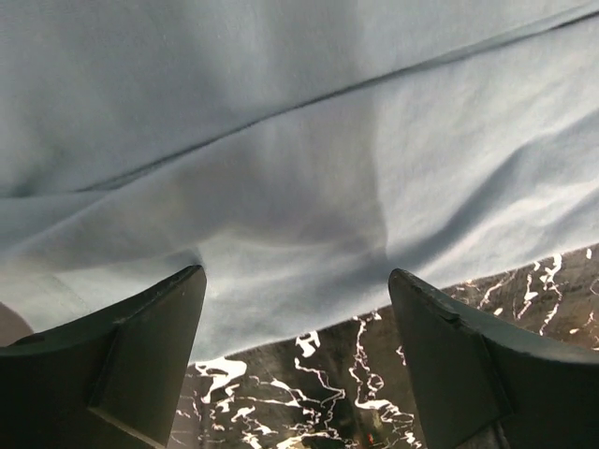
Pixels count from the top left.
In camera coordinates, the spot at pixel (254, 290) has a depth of 16.6 centimeters.
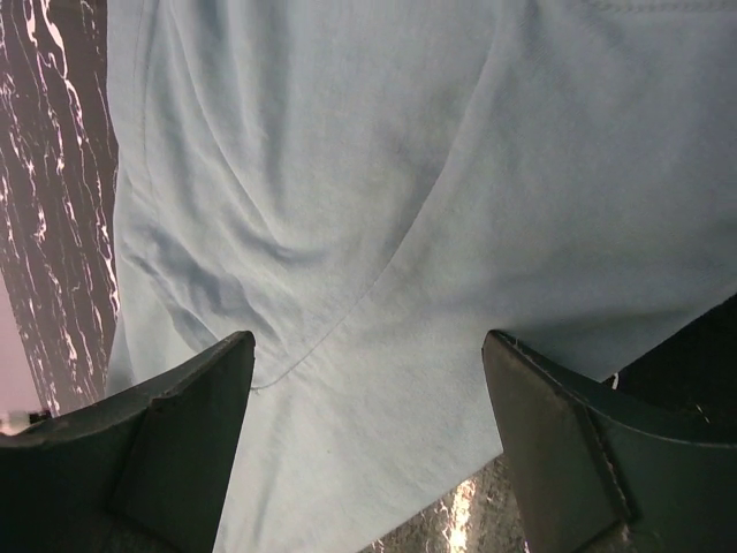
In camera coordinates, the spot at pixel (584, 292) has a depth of 12.7 centimeters.
